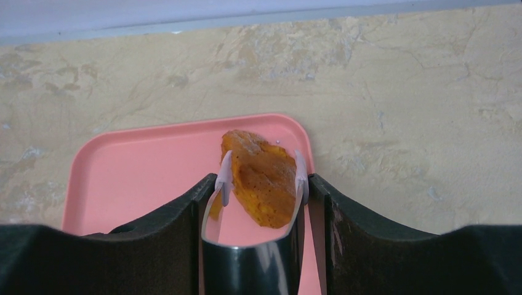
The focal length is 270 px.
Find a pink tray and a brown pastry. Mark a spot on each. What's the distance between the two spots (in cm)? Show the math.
Pink tray: at (138, 166), depth ≈ 25.1 cm
Brown pastry: at (263, 165), depth ≈ 22.5 cm
Gap in the image plane ≈ 11.8 cm
Depth gap = 25.1 - 22.5 = 2.6 cm
Straight-line distance = √(gap in the image plane² + depth gap²) = √(11.8² + 2.6²) = 12.1 cm
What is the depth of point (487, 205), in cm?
23.1
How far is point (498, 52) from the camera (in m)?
0.285
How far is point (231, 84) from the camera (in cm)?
28.2
